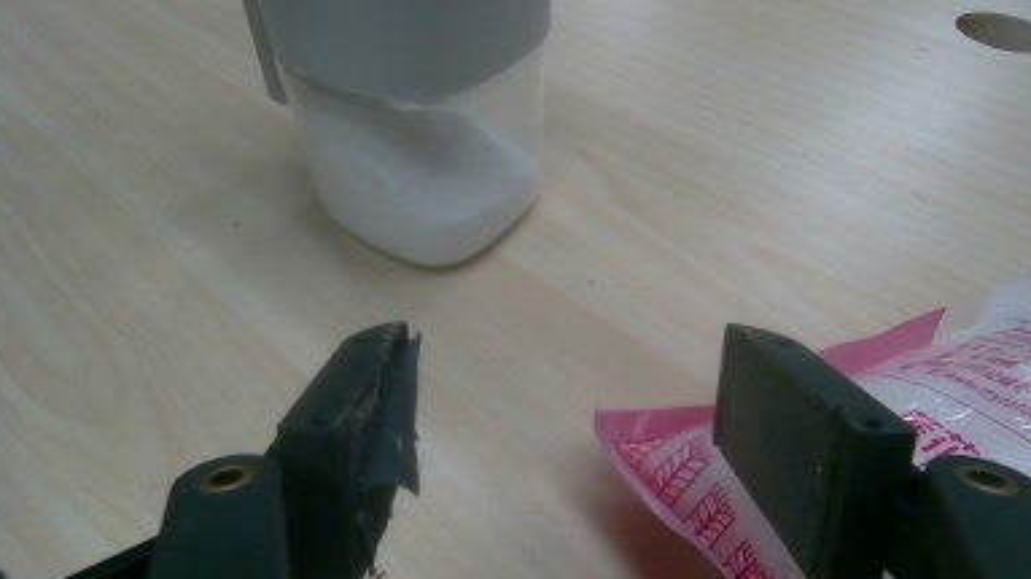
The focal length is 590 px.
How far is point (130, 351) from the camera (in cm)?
19.2
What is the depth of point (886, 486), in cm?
6.9
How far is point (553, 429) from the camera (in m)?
0.17
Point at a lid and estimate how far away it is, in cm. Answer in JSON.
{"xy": [394, 49], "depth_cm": 14.6}
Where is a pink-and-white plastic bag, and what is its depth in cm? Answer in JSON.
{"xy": [981, 383], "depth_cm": 12.5}
